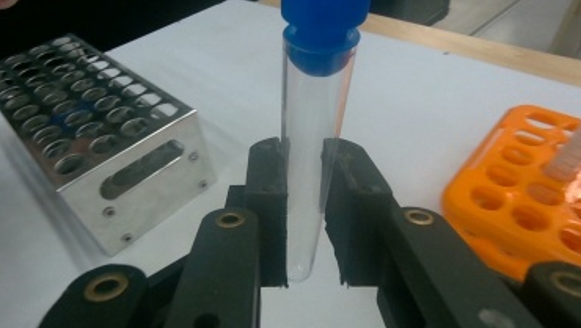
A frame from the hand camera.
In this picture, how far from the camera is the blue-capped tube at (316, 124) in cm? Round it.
roughly 7 cm
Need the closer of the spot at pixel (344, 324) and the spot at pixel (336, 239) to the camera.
the spot at pixel (336, 239)
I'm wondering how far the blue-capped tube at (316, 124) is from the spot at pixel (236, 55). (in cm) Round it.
roughly 42 cm
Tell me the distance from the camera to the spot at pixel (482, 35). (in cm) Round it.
roughly 188 cm
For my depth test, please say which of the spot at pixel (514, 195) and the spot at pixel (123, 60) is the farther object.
the spot at pixel (123, 60)
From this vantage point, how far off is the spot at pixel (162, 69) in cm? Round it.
roughly 44 cm
